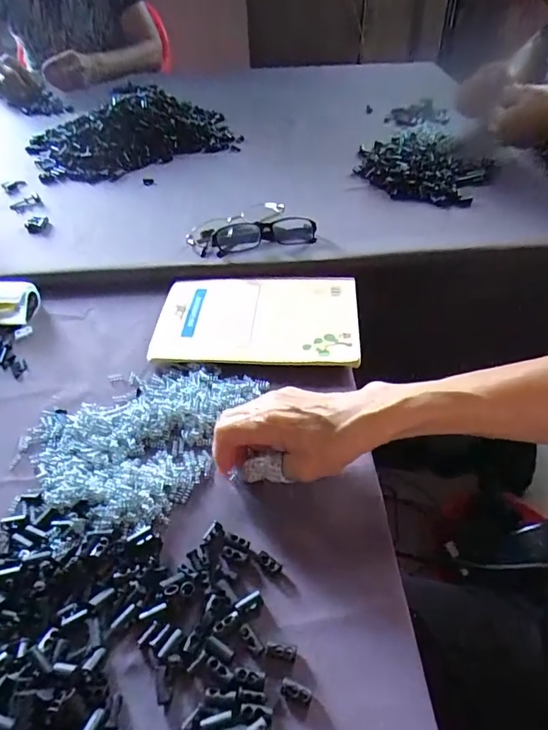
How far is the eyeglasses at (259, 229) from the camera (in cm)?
58.1
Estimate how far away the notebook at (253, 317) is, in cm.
48.4
